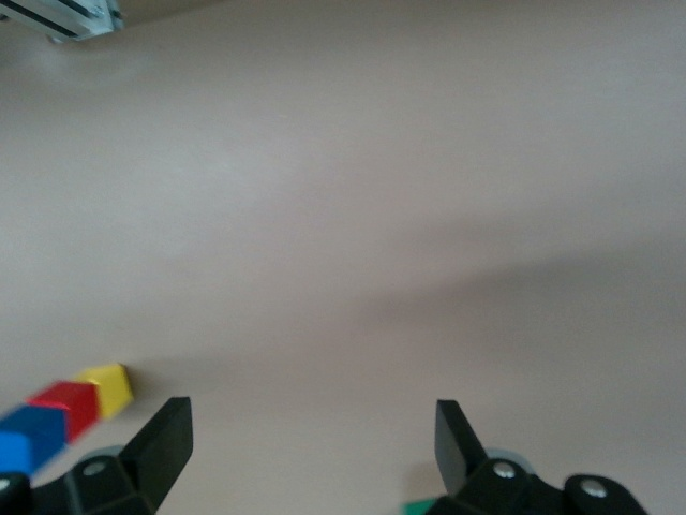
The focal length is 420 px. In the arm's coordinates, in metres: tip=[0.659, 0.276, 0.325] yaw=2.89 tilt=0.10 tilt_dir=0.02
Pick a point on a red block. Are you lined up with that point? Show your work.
Red block: at (72, 397)
Where the gripper would land: (359, 270)
Error right in the picture ≈ -0.309 m
Error up in the picture ≈ -0.126 m
Picture right, in the arm's axes = (cos(yaw), sin(yaw)) = (cos(2.89), sin(2.89)) = (-0.969, 0.249)
Picture up, in the arm's axes = (-sin(yaw), cos(yaw)) = (-0.249, -0.969)
Move = error right × picture right + error up × picture up = -0.309 × (-0.969, 0.249) + (-0.126) × (-0.249, -0.969) = (0.331, 0.045) m
New position = tip + move = (0.659, 0.276) + (0.331, 0.045) = (0.990, 0.321) m
Distance to move = √(0.331² + 0.045²) = 0.334 m
Lined up (within 0.02 m)? 0.334 ≥ 0.02, so no
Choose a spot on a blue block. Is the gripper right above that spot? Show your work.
Blue block: at (32, 431)
Where the gripper would land: (359, 270)
Error right in the picture ≈ -0.306 m
Error up in the picture ≈ -0.132 m
Picture right, in the arm's axes = (cos(yaw), sin(yaw)) = (cos(2.89), sin(2.89)) = (-0.969, 0.249)
Picture up, in the arm's axes = (-sin(yaw), cos(yaw)) = (-0.249, -0.969)
Move = error right × picture right + error up × picture up = -0.306 × (-0.969, 0.249) + (-0.132) × (-0.249, -0.969) = (0.329, 0.052) m
New position = tip + move = (0.659, 0.276) + (0.329, 0.052) = (0.988, 0.328) m
Distance to move = √(0.329² + 0.052²) = 0.333 m
Lined up (within 0.02 m)? 0.333 ≥ 0.02, so no
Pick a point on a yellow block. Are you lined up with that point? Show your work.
Yellow block: at (110, 378)
Where the gripper would land: (359, 270)
Error right in the picture ≈ -0.305 m
Error up in the picture ≈ -0.130 m
Picture right, in the arm's axes = (cos(yaw), sin(yaw)) = (cos(2.89), sin(2.89)) = (-0.969, 0.249)
Picture up, in the arm's axes = (-sin(yaw), cos(yaw)) = (-0.249, -0.969)
Move = error right × picture right + error up × picture up = -0.305 × (-0.969, 0.249) + (-0.130) × (-0.249, -0.969) = (0.328, 0.050) m
New position = tip + move = (0.659, 0.276) + (0.328, 0.050) = (0.987, 0.326) m
Distance to move = √(0.328² + 0.050²) = 0.332 m
Lined up (within 0.02 m)? 0.332 ≥ 0.02, so no
